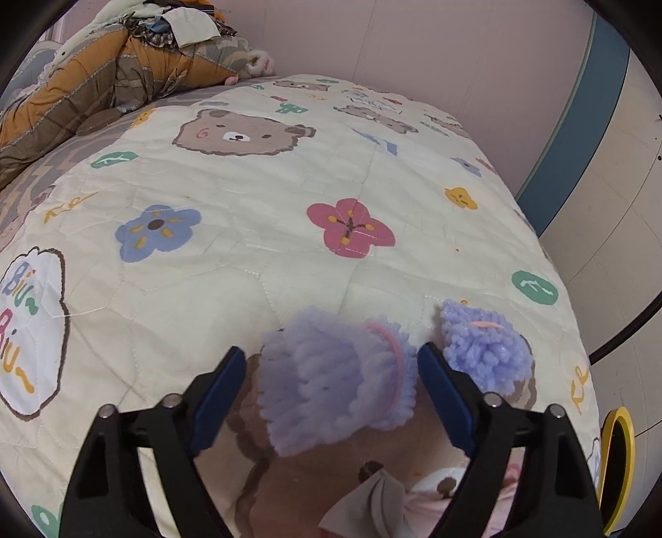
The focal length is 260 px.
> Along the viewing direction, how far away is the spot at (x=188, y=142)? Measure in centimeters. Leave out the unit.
29.5
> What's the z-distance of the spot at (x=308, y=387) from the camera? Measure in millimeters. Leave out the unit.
123
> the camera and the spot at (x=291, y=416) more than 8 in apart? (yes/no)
no
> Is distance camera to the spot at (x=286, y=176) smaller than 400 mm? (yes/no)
yes
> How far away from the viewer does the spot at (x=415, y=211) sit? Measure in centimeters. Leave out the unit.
27.2
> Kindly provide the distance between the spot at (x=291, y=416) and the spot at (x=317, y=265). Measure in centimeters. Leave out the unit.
11.0
